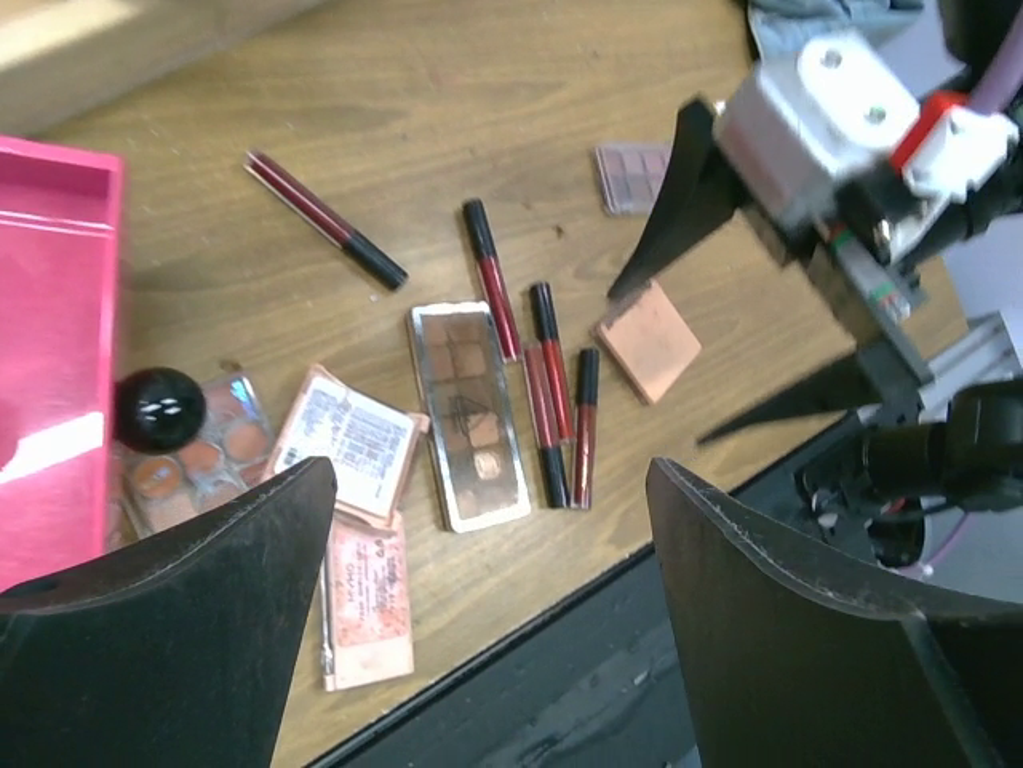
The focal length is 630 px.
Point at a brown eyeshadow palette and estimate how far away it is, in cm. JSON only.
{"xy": [464, 388], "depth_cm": 36.4}
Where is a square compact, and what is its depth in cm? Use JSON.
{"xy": [176, 487], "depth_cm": 28.9}
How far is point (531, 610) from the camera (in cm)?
37.1
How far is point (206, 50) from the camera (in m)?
0.330
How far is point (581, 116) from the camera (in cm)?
45.6
